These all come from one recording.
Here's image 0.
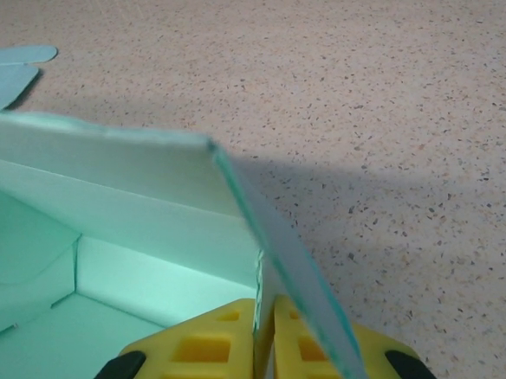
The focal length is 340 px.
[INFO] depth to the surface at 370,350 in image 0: 6.3 cm
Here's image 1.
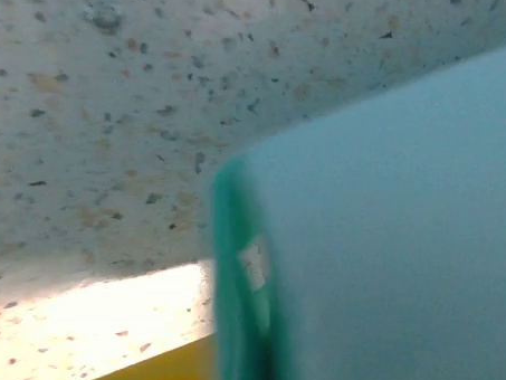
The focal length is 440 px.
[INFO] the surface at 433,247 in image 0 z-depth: 19.1 cm
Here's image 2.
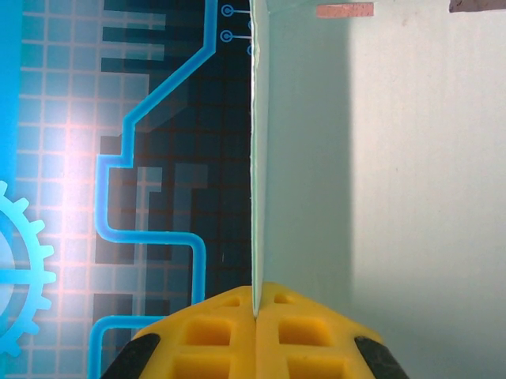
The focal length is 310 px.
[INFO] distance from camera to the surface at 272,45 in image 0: 33.8 cm
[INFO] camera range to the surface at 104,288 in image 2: 41.7 cm
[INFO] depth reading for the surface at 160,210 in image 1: 10.3 cm
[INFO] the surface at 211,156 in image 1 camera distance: 10.2 cm
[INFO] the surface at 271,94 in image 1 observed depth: 10.1 cm
